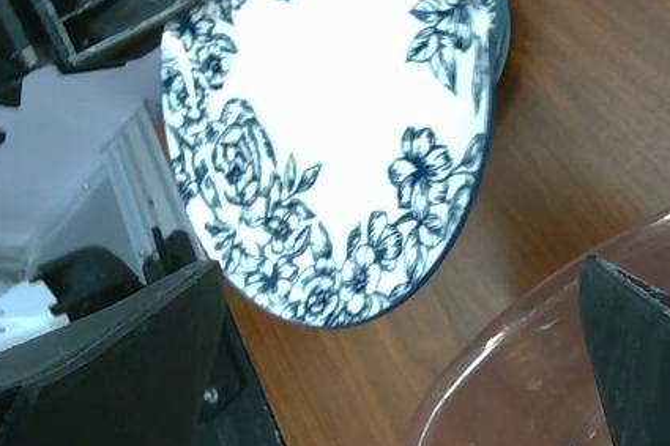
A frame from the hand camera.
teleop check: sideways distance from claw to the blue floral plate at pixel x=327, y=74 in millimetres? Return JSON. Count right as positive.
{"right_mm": -34}
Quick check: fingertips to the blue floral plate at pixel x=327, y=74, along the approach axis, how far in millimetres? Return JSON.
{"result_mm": 140}
